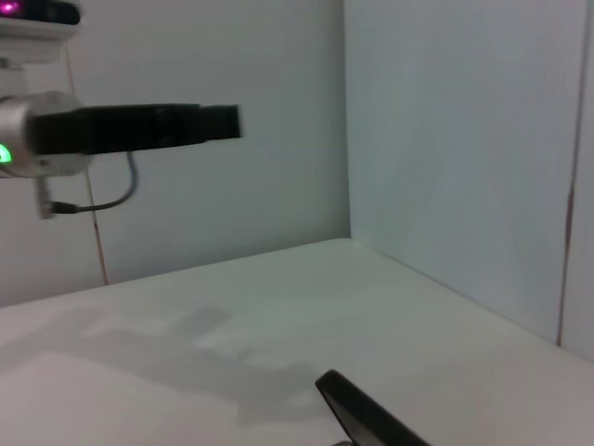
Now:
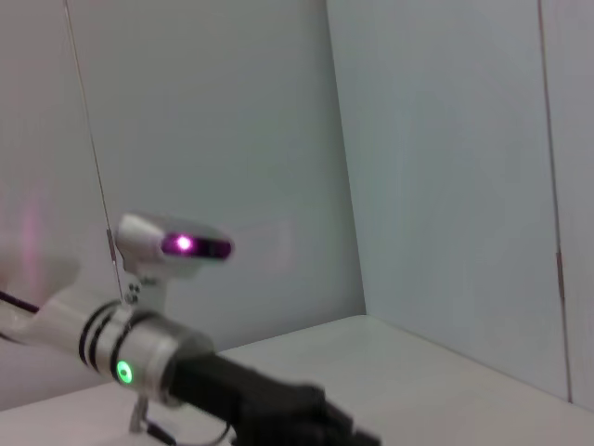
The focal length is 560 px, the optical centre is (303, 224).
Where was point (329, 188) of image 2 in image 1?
[322, 101]
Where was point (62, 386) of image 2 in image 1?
[27, 293]
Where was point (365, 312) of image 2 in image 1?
[349, 236]
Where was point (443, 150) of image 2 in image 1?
[455, 67]
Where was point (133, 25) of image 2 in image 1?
out of view
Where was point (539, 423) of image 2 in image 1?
[526, 364]
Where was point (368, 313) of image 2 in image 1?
[352, 237]
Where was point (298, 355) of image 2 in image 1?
[278, 276]
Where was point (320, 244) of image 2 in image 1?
[308, 162]
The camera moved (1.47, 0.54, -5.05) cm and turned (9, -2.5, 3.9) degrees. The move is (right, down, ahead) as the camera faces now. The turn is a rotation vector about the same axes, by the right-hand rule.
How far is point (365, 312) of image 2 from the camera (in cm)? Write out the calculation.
Match in image 1: (349, 236)
Lens distortion: small
With the camera's turn undone = (349, 236) rotated by (-9, 2.5, -3.9) degrees = (378, 321)
Disparity in x = 378 - 365 = 13 px
Pixels from centre = 378 - 303 = 75 px
Depth = (focal length * move right - pixels from centre * move ahead) / disparity = (560 * 1.47 - 75 * (-5.05)) / 13 = (823.2 - (-378.75)) / 13 = 1201.95 / 13 = 92.5 cm
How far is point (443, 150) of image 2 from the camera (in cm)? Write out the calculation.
Match in image 1: (455, 67)
Lens distortion: small
With the camera's turn undone = (455, 67) rotated by (-9, 2.5, -3.9) degrees = (468, 147)
Disparity in x = 468 - 443 = 25 px
Pixels from centre = 468 - 303 = 165 px
Depth = (focal length * move right - pixels from centre * move ahead) / disparity = (560 * 1.47 - 165 * (-5.05)) / 25 = (823.2 - (-833.25)) / 25 = 1656.45 / 25 = 66.3 cm
